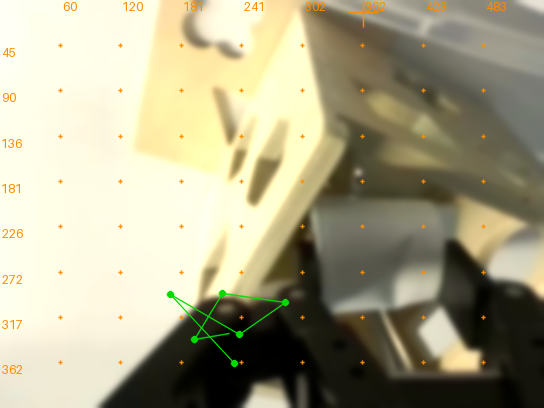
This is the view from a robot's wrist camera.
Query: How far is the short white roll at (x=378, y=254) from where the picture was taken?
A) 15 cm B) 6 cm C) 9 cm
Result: A) 15 cm
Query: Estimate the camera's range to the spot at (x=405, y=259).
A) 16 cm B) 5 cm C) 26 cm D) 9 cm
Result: A) 16 cm
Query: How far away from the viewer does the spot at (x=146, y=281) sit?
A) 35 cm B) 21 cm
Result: A) 35 cm
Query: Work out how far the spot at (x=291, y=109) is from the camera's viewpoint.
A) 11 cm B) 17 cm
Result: B) 17 cm
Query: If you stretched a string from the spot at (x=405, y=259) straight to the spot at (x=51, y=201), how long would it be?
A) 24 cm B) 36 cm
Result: A) 24 cm
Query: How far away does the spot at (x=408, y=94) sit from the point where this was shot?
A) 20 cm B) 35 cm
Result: A) 20 cm
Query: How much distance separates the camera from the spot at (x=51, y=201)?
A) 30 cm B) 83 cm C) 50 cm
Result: A) 30 cm
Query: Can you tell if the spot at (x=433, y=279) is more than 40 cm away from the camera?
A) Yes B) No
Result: B) No
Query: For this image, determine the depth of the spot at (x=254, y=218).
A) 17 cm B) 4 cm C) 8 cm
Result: A) 17 cm
